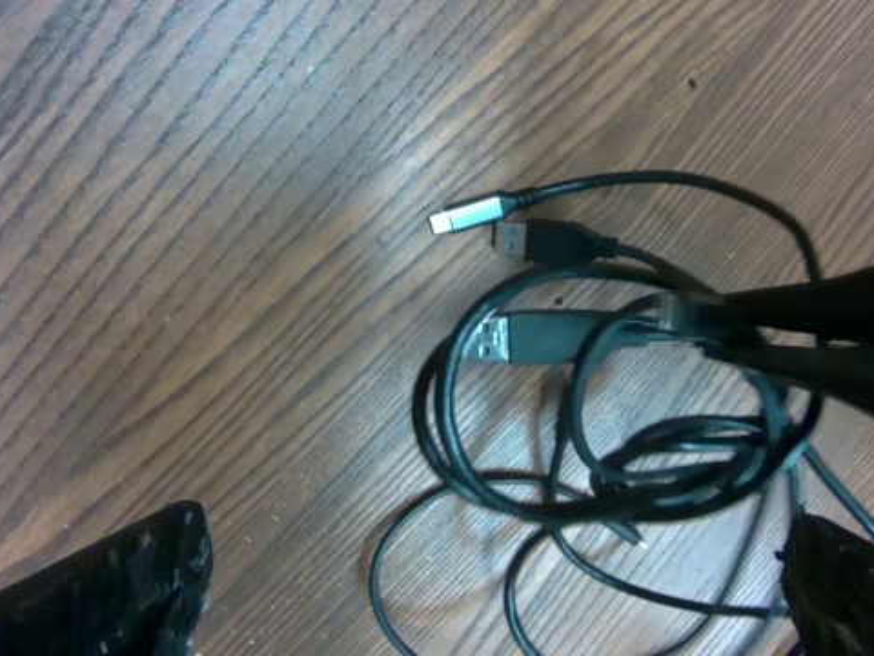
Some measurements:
Euclidean distance to the silver-tipped plug near x=461, y=221 from fingertips	158mm
fingertip approach distance the black plug near x=538, y=237	163mm
lateral correction for the black plug near x=538, y=237	right
